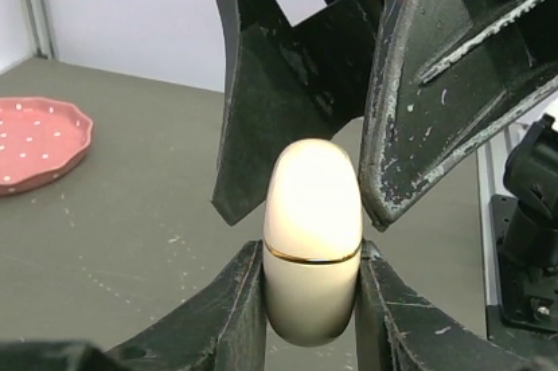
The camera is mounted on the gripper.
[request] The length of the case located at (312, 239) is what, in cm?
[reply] 4.9
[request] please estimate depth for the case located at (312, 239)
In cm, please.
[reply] 10.9
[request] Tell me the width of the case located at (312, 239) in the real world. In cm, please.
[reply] 2.1
